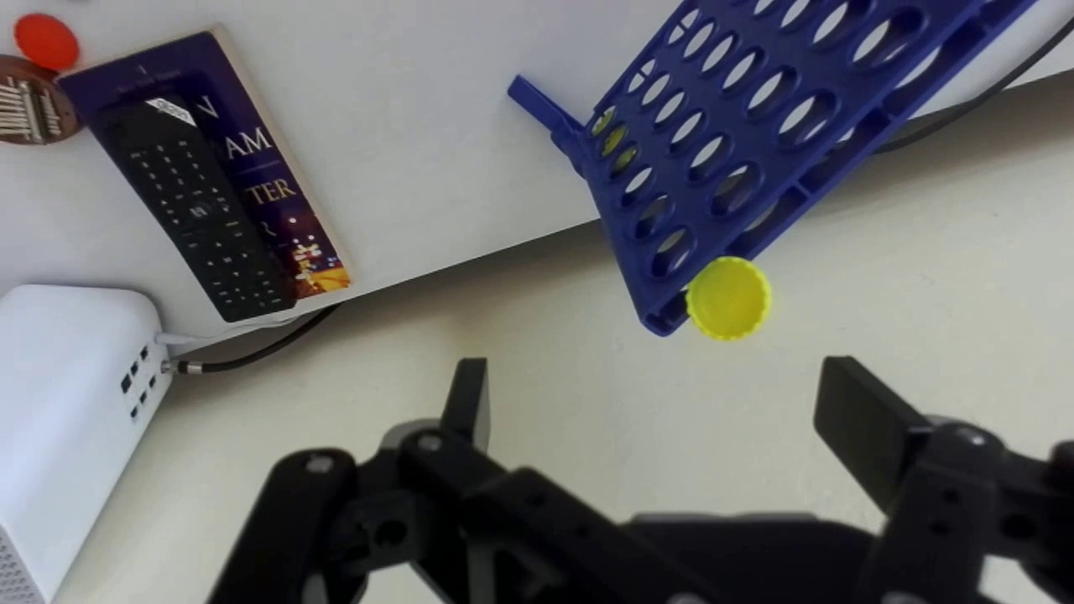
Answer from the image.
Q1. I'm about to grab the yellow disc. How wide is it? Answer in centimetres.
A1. 3.1 cm.

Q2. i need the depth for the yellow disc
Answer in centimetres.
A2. 23.1 cm.

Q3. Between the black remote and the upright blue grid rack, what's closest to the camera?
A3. The upright blue grid rack.

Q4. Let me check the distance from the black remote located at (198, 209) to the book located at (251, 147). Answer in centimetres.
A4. 5.2 cm.

